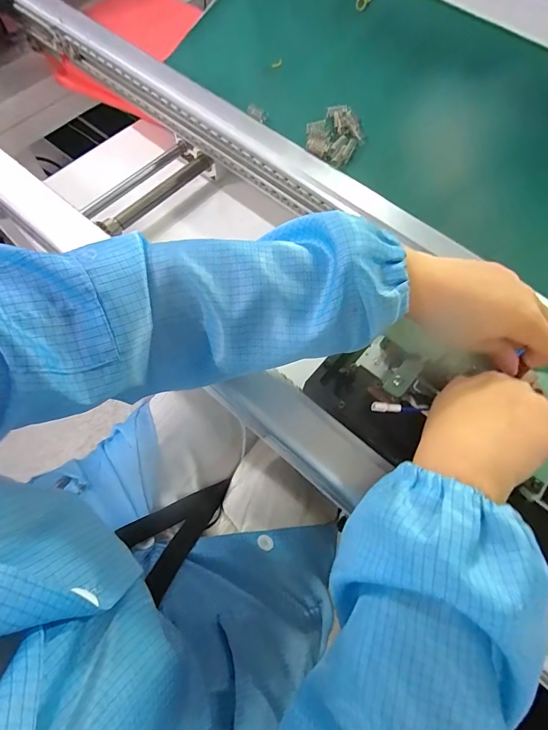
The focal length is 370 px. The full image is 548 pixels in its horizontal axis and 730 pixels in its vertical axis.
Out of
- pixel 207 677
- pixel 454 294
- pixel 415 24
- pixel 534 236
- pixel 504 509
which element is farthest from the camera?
pixel 415 24

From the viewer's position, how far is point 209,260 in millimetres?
252

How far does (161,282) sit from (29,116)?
0.728 meters

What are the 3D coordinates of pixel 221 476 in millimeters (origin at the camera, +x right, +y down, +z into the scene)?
(-76, 162, 538)

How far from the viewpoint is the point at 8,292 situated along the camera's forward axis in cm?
21.5

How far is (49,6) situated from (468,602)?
0.898 meters

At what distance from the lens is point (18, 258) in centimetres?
22.1

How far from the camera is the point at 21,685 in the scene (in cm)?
15.3

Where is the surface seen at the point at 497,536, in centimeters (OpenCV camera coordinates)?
(11.8, 9.1, 19.6)

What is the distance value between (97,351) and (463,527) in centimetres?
23.2

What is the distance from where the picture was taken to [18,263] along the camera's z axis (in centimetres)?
22.3

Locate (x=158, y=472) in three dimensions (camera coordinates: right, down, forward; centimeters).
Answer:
(-15.4, 14.4, 49.6)

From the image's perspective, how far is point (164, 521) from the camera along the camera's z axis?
1.414 ft

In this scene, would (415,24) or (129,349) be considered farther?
(415,24)

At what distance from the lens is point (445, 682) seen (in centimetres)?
19.3

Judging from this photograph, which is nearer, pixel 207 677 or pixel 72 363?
pixel 72 363

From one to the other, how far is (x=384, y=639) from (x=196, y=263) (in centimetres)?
25.4

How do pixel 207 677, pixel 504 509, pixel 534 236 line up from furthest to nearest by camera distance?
pixel 534 236, pixel 207 677, pixel 504 509

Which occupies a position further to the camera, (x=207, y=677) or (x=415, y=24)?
(x=415, y=24)

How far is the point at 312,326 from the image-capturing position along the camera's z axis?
251mm

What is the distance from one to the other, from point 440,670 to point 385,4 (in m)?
0.746

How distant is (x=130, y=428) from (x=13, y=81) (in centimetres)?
67.8

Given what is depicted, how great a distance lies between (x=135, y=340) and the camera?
0.236 metres
